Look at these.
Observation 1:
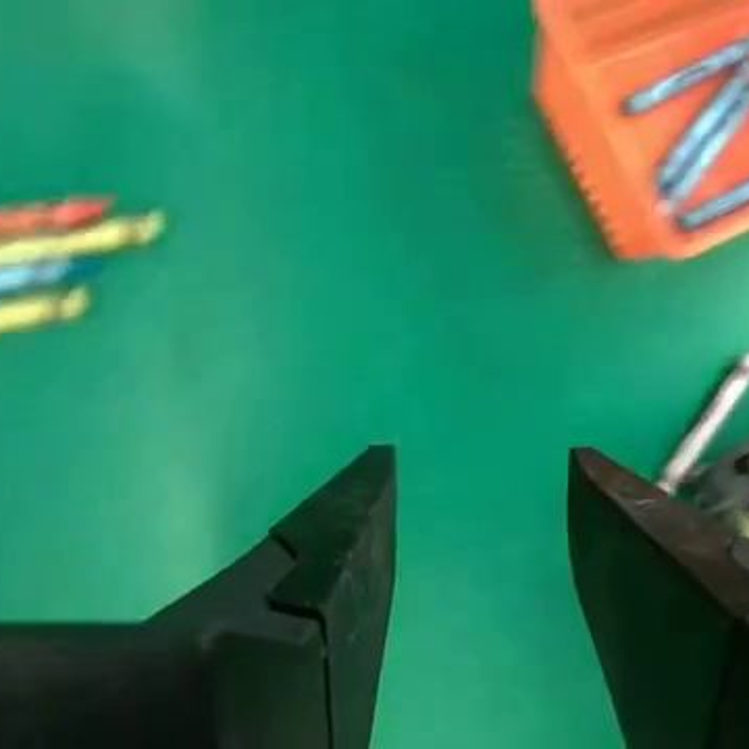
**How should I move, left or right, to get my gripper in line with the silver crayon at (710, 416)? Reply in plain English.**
Right!

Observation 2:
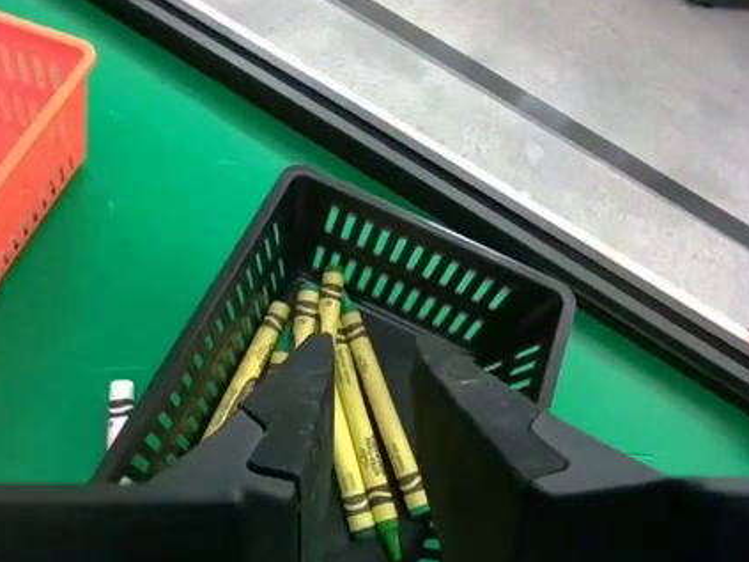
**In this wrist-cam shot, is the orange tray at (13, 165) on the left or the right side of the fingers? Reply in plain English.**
Left, I think.

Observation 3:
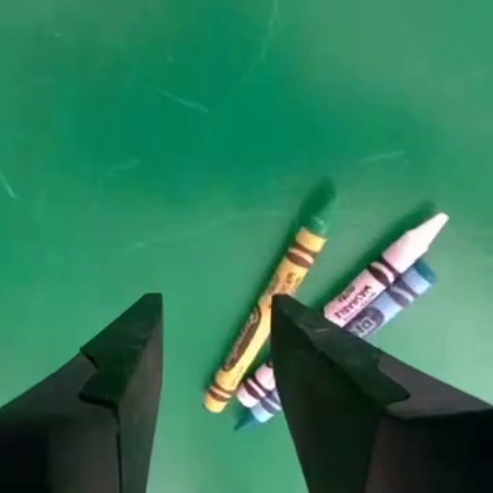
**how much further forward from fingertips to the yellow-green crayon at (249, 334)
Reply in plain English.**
3.6cm more.

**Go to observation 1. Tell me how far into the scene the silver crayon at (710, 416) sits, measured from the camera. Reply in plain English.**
Its depth is about 28.7cm.

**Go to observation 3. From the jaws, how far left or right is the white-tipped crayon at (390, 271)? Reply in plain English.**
5.3cm right, roughly.

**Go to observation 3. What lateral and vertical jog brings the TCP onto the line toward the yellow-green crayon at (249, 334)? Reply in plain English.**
Needs 1.1cm right and 2.7cm down to point at the yellow-green crayon at (249, 334).

